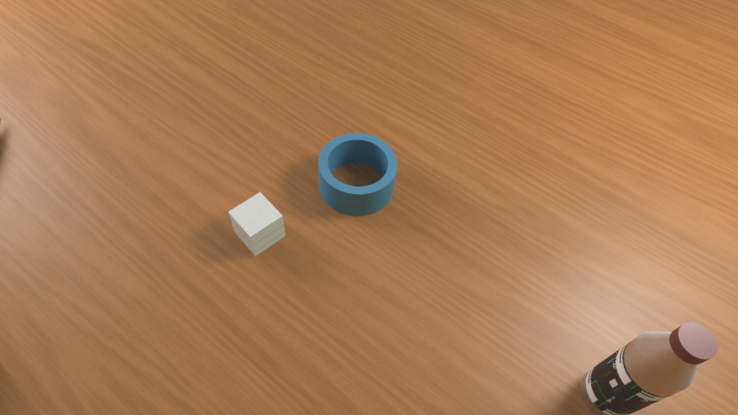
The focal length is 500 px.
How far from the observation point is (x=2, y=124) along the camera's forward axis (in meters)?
0.685

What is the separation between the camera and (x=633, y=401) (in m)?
0.453

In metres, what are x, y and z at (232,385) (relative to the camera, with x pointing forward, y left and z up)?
(0.507, 0.139, -0.181)

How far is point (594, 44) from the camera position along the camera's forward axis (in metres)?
0.864

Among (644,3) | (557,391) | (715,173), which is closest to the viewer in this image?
(557,391)

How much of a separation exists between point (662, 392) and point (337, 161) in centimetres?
43.7

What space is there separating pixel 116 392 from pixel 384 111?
495 mm

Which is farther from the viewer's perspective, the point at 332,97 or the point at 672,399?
the point at 332,97

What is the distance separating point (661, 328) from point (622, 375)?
16.4 cm

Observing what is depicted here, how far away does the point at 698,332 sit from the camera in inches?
15.48

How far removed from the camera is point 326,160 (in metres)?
0.619

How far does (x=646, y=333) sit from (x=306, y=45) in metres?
0.639

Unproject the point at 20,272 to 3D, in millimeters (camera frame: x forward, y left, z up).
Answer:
(563, 395, -74)

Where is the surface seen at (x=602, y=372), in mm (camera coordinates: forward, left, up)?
(481, -227, -160)

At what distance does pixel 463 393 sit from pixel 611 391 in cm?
14.1

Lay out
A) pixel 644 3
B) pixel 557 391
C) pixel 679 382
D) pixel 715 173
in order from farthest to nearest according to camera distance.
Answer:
pixel 644 3 > pixel 715 173 > pixel 557 391 > pixel 679 382

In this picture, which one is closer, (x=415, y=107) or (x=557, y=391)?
(x=557, y=391)

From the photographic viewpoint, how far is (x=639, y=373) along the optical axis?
1.393 feet

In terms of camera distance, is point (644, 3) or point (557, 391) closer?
point (557, 391)

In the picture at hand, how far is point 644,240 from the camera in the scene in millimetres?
637

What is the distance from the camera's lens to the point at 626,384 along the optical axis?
44.5 centimetres

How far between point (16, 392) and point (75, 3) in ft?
2.147

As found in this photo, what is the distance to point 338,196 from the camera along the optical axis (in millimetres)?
607
